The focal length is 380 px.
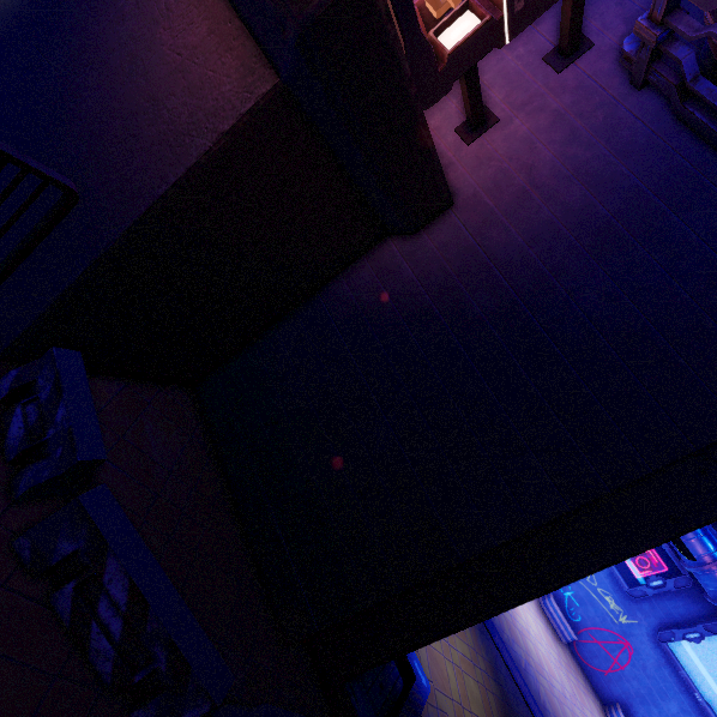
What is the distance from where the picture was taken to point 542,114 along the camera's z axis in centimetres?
563

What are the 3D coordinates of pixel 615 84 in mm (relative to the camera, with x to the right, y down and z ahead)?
(3525, -3732, 5284)

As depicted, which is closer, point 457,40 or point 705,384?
point 705,384

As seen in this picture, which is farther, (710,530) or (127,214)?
(710,530)

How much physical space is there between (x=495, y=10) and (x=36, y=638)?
8.15 metres

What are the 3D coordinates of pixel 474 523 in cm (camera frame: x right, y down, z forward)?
(154, 219, 500)

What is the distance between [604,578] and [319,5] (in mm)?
27281

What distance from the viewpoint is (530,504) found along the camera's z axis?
4.78m

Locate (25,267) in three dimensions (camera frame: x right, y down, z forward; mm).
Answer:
(-4132, -1116, 4883)

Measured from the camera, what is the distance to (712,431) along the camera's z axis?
418 centimetres

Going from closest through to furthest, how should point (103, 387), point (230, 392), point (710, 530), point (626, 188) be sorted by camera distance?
point (626, 188)
point (103, 387)
point (230, 392)
point (710, 530)

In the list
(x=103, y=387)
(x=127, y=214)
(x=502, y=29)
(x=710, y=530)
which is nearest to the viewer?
(x=127, y=214)

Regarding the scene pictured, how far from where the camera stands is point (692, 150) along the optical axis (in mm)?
4768

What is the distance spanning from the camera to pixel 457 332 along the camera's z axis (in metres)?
5.56

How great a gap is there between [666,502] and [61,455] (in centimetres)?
697

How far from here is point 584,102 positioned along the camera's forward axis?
5411 millimetres

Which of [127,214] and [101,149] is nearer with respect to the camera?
[127,214]

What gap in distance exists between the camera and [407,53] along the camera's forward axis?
170 inches

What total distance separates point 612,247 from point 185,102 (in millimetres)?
5310

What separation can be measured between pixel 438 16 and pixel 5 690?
9441 mm

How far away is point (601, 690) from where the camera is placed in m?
20.1

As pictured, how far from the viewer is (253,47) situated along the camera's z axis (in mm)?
3852

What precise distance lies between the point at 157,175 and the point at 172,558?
4729mm
